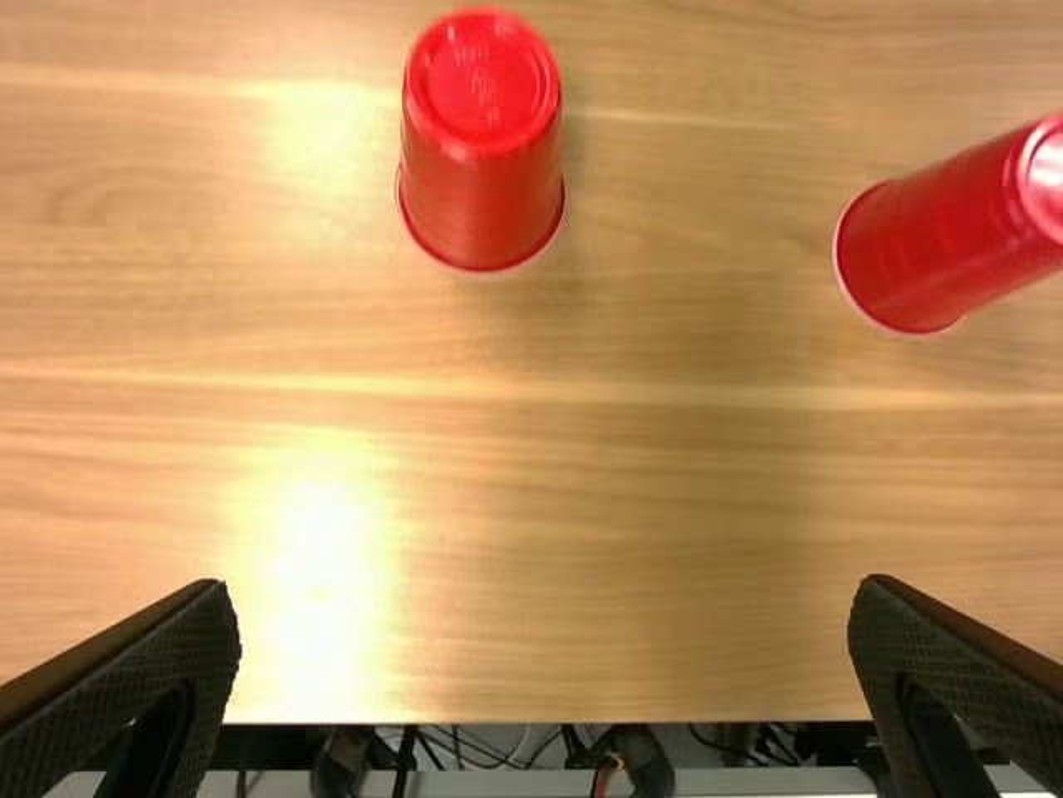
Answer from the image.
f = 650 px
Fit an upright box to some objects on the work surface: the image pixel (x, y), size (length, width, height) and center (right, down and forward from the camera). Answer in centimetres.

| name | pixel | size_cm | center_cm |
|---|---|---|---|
| red plastic cup | [480, 183] | [7.7, 7.5, 11.2] | [-2.6, -10.9, 31.0] |

